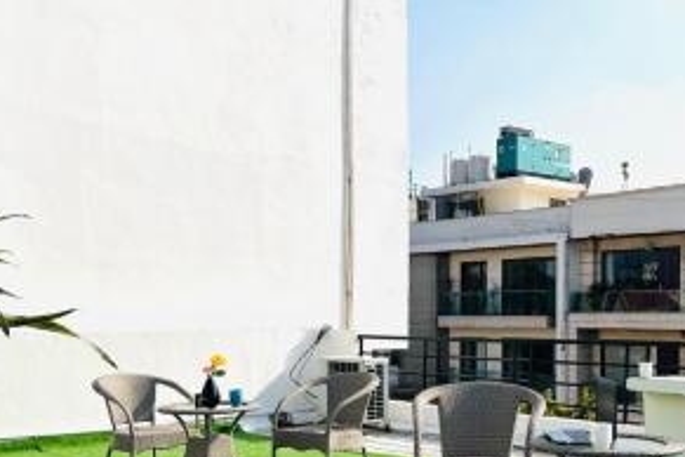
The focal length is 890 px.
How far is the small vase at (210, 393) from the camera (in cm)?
625.0
